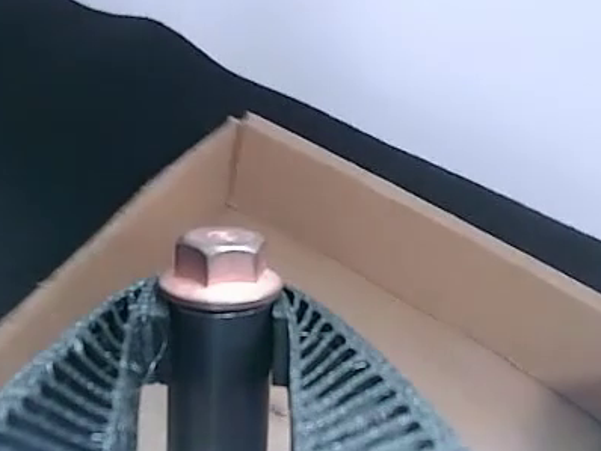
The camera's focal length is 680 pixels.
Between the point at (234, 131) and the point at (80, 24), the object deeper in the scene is the point at (80, 24).
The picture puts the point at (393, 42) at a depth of 28.0 centimeters.
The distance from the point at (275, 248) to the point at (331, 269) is 2.3 centimeters.
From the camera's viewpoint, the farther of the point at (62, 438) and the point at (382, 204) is the point at (382, 204).
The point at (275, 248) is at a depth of 26.4 centimeters.
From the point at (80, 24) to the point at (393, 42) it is 16.1 centimeters.
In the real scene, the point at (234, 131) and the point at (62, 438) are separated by 17.5 centimeters, point to point.
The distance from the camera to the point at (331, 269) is 26.0 centimeters.
